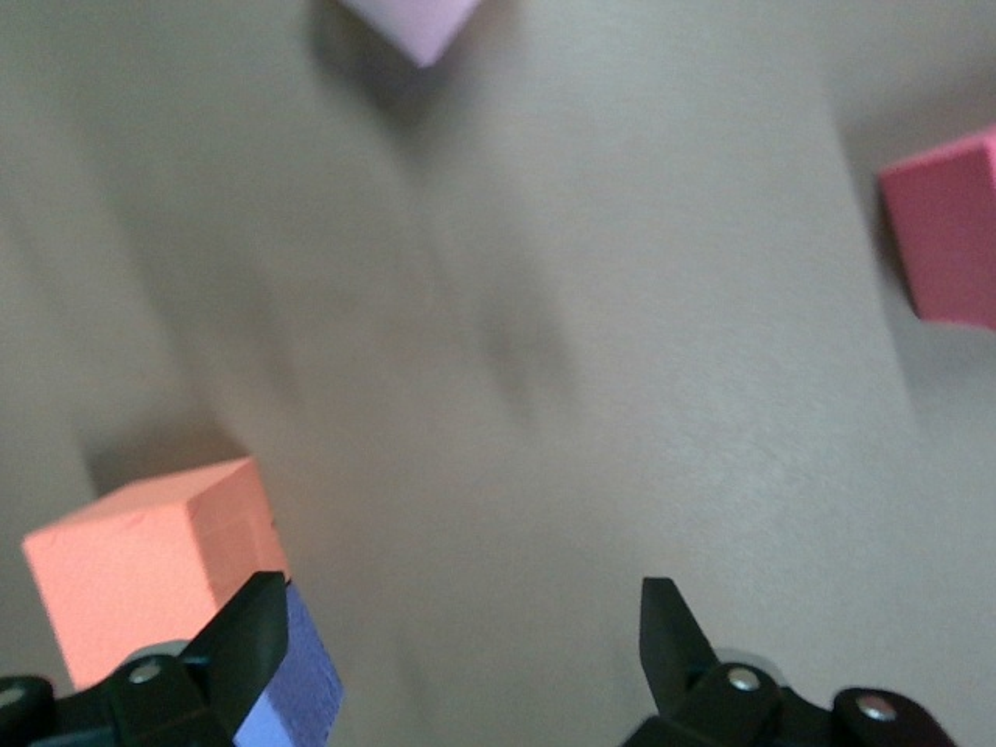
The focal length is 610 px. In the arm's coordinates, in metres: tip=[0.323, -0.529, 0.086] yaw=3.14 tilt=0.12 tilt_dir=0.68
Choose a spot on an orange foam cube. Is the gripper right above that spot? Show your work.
Orange foam cube: pixel (148, 568)
Spot straight below the gripper: (498, 492)
Offset right in the image: about -0.117 m
Offset up in the image: about -0.009 m
Image right, in the arm's axes = (cos(yaw), sin(yaw)) = (cos(3.14), sin(3.14)) = (-1.000, 0.002)
Image up, in the arm's axes = (-sin(yaw), cos(yaw)) = (-0.002, -1.000)
Move = offset right * image right + offset up * image up = -0.117 * (-1.000, 0.002) + (-0.009) * (-0.002, -1.000) = (0.117, 0.009) m
Target = tip + move = (0.323, -0.529) + (0.117, 0.009) = (0.440, -0.520) m
Distance to move = sqrt(0.117^2 + 0.009^2) = 0.117 m
Lined up (within 0.02 m)? 0.117 >= 0.02, so no
